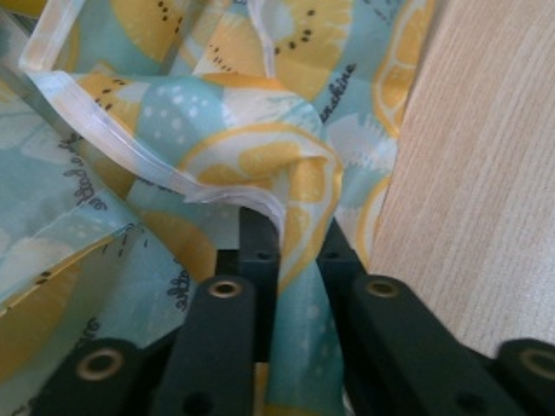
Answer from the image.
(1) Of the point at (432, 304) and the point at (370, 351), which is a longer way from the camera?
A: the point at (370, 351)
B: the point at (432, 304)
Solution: B
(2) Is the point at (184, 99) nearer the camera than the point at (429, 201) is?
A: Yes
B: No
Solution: A
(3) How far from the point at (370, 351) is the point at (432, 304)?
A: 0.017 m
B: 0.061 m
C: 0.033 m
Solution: B
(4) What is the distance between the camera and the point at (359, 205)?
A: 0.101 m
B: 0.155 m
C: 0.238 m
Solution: A
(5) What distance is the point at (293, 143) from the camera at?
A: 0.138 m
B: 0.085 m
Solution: B
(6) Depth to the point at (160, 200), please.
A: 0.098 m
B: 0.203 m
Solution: A
